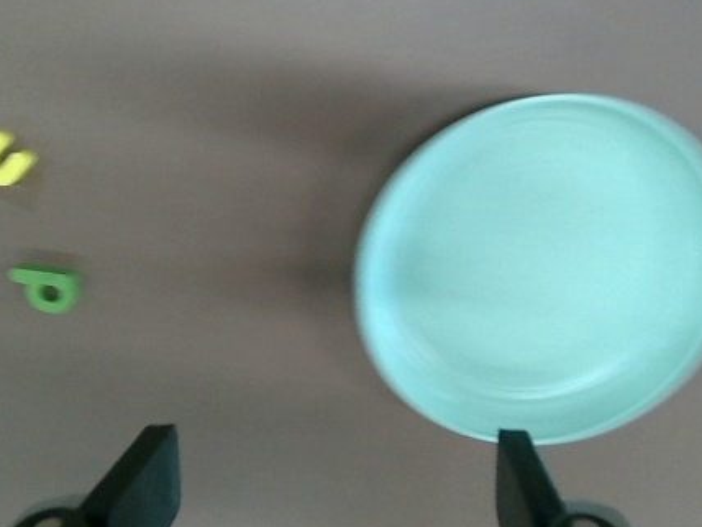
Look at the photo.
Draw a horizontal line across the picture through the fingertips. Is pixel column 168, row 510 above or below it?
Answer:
In the picture, pixel column 168, row 510 is below the fingertips.
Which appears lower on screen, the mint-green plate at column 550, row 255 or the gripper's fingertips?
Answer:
The gripper's fingertips are lower in the image.
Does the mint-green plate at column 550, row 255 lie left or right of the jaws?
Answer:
My answer: right.
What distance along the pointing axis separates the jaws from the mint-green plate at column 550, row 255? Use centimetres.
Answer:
That'd be 18.8 centimetres.
